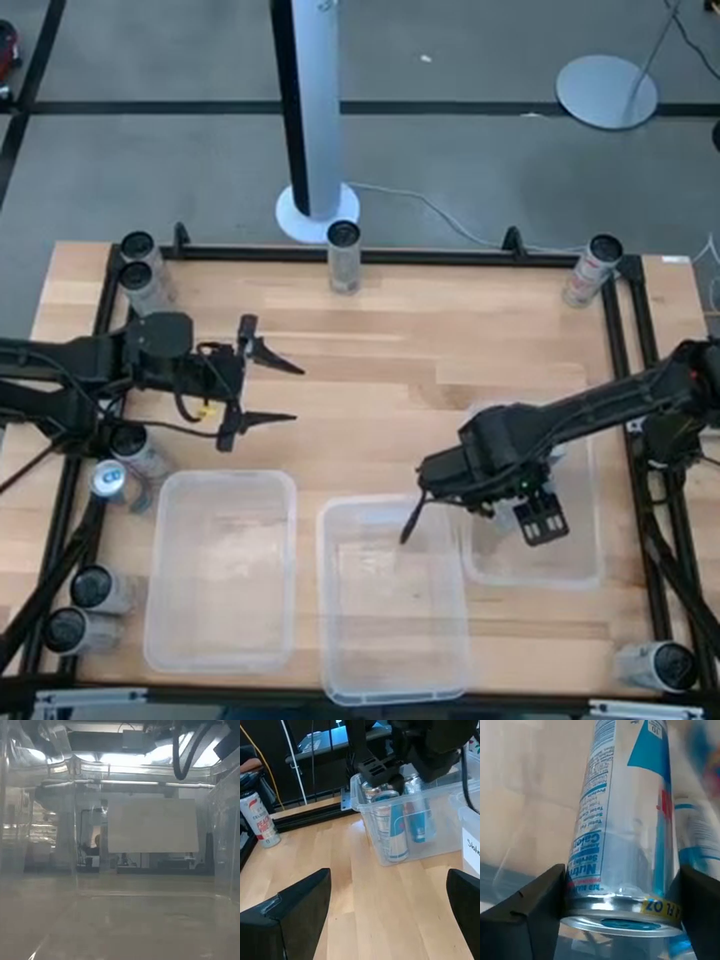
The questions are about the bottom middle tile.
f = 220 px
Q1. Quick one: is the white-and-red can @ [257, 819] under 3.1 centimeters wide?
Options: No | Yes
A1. No

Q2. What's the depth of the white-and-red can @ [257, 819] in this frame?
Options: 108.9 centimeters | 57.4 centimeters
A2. 57.4 centimeters

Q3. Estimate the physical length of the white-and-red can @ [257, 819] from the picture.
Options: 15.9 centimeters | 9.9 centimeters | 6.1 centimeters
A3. 15.9 centimeters

